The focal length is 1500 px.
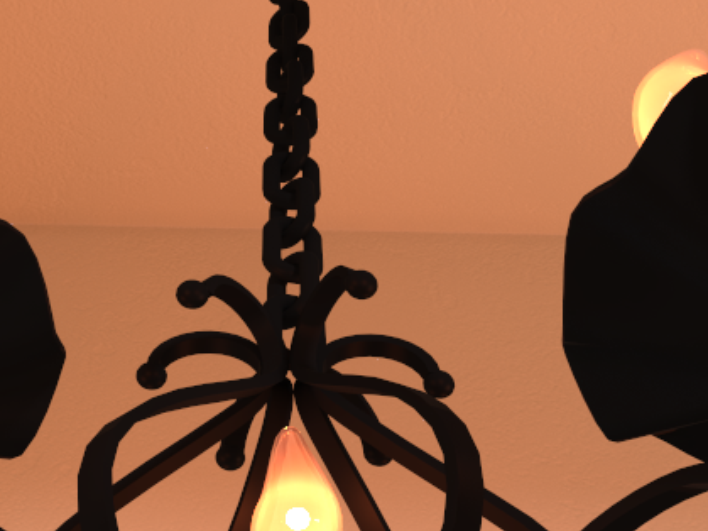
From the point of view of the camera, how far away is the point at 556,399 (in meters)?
1.33

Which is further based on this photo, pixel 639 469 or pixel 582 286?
pixel 639 469

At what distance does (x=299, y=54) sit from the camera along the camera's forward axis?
0.94 meters

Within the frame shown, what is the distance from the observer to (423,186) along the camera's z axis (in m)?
1.51

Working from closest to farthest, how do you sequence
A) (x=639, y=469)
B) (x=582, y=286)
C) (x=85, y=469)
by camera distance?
(x=582, y=286), (x=85, y=469), (x=639, y=469)

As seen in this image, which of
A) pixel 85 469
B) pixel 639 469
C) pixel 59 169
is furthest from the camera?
pixel 59 169

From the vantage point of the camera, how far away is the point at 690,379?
38cm

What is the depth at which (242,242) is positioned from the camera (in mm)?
1509

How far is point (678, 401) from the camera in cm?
39

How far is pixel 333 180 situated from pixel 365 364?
230mm

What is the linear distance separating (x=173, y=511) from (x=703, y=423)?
2.69ft

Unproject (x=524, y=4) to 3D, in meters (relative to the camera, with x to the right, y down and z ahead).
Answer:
(0.16, -0.24, 1.39)

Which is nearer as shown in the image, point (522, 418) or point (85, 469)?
point (85, 469)

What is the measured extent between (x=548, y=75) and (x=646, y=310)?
3.56 ft

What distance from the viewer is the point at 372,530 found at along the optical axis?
65 cm

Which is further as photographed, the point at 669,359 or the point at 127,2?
the point at 127,2

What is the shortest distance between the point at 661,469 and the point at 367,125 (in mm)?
439

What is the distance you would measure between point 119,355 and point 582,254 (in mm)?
1004

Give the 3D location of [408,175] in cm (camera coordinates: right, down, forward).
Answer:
(5, -9, 150)

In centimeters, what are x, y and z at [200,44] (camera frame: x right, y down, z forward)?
(-14, -21, 140)

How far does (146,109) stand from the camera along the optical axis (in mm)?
1437

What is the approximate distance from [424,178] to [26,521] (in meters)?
0.55

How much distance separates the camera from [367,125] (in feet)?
4.79
